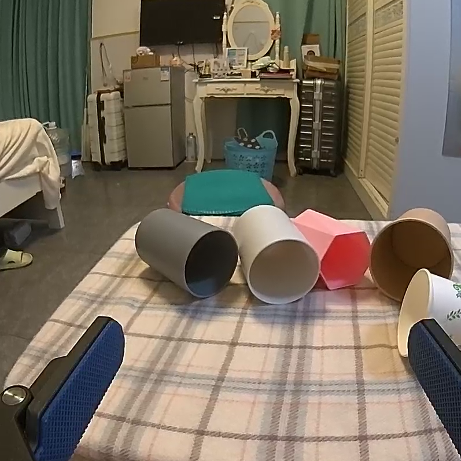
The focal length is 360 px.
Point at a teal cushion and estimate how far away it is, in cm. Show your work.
Pixel: (218, 191)
Edge pixels: (184, 192), (268, 192)
Apparent span = 268 − 184 = 84 px
Real span ≈ 18.9 cm
Depth = focal length × real span / apparent span = 360 × 18.9 / 84 = 81.0 cm
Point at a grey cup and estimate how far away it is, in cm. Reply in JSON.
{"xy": [185, 249], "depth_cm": 32.1}
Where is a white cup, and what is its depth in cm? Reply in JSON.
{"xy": [279, 259], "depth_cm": 32.9}
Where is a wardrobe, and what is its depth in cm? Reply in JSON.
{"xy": [398, 144], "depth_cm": 139.5}
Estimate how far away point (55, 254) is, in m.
1.44
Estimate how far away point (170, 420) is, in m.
0.21
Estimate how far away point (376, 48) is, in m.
1.82
